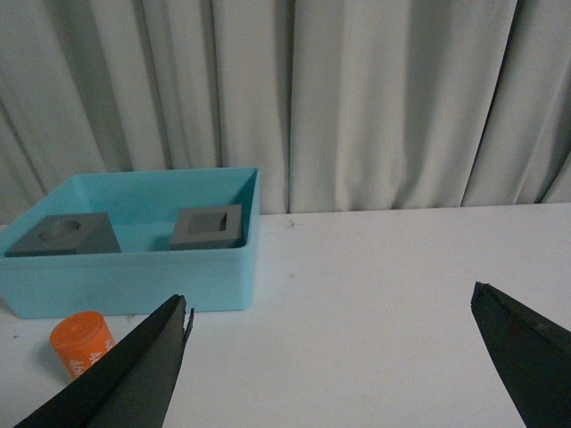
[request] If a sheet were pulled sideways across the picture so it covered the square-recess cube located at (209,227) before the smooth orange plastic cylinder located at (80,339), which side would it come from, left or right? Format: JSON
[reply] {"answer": "right"}
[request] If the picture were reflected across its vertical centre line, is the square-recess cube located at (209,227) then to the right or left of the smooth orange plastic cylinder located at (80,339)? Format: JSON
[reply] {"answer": "left"}
